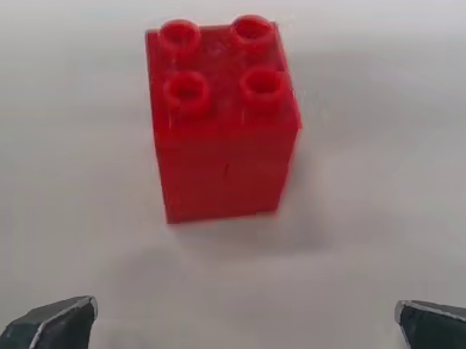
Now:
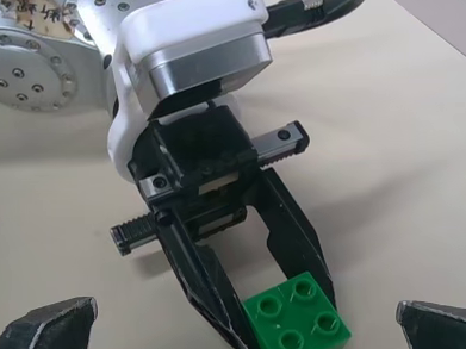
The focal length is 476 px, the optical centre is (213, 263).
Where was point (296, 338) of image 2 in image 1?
moved
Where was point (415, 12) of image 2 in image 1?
out of view
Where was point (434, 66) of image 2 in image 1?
out of view
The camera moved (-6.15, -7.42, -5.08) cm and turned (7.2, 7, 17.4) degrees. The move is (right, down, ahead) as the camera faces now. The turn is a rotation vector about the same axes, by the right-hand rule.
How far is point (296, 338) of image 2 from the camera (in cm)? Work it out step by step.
In image 1: it moved, so can't triangulate
Depth ≈ 17.2 cm
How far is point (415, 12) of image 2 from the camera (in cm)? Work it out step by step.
In image 1: out of view, so can't triangulate
Depth ≈ 35.1 cm
